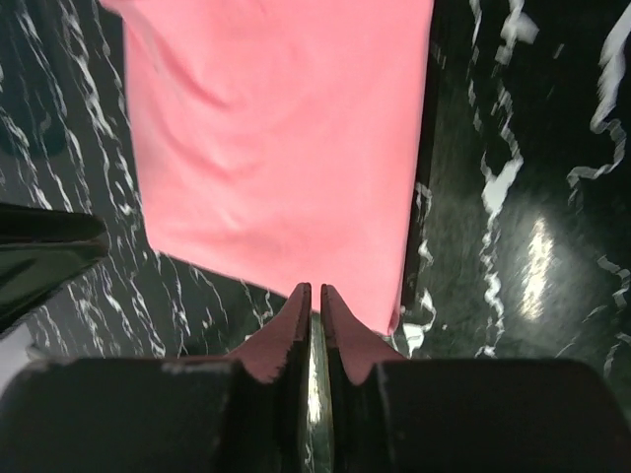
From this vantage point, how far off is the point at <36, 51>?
Around 33.8 cm.
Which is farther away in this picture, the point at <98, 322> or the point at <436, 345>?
The point at <98, 322> sits farther back.
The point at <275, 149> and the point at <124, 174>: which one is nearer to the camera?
The point at <275, 149> is the nearer one.
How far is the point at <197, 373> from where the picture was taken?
3.9 cm, roughly.
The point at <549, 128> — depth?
16.8 cm from the camera.
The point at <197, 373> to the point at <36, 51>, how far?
It comes to 42.2 cm.
